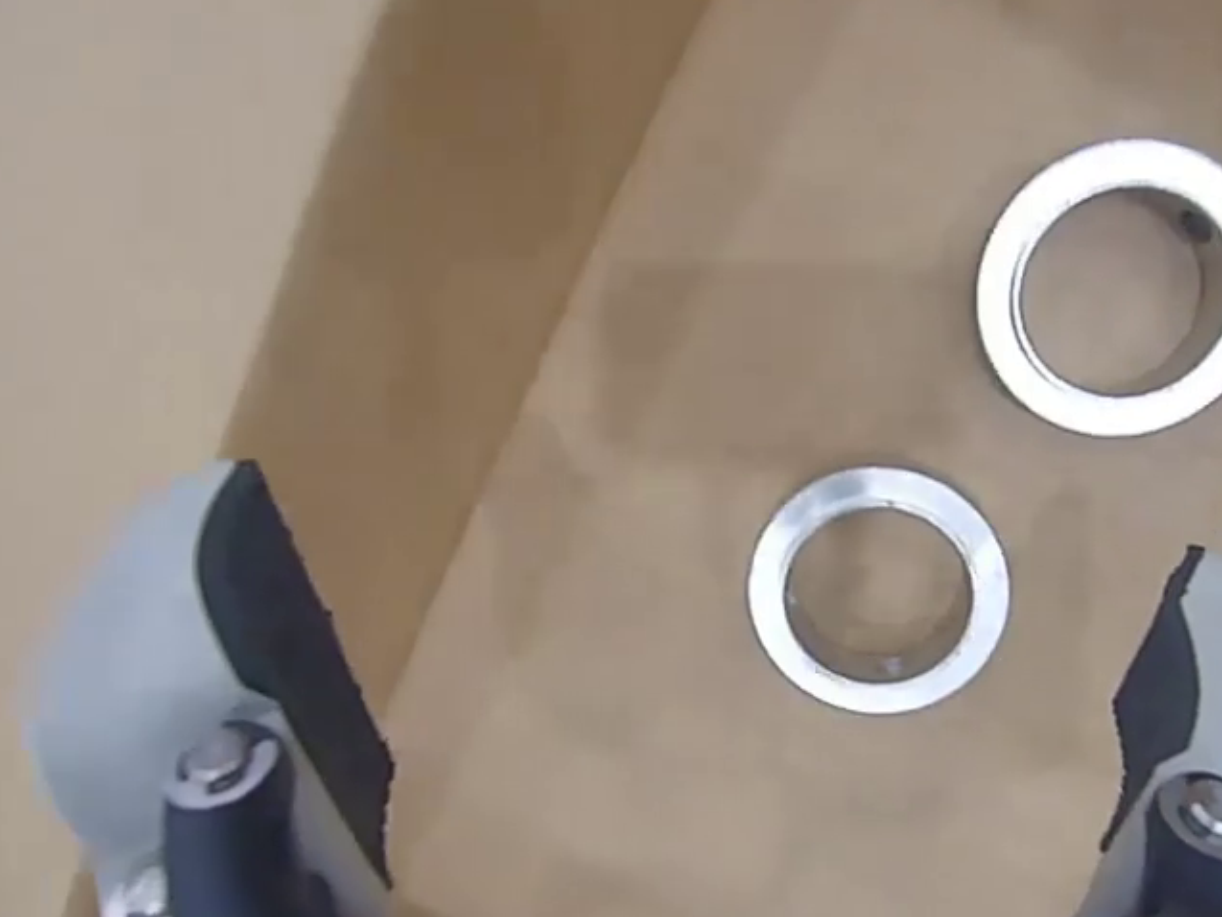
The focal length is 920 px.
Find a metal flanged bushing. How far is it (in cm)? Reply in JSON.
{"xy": [1201, 190], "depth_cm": 15.0}
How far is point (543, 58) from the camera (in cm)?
14.6
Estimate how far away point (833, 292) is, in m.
0.176
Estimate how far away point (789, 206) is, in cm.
17.4
